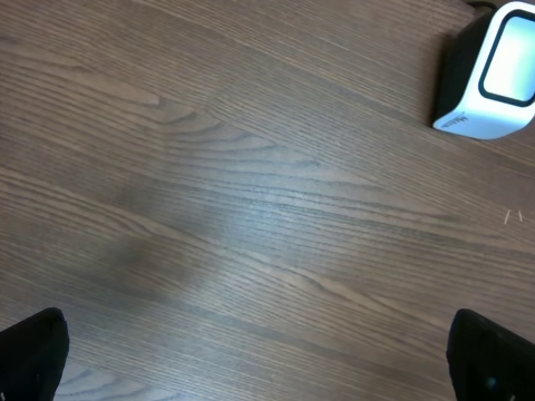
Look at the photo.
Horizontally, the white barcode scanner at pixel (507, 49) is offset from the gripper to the right.
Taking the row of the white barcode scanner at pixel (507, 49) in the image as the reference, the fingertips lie below it.
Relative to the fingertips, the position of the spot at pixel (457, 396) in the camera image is lower.
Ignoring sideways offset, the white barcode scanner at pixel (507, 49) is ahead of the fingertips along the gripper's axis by 0.319 metres.
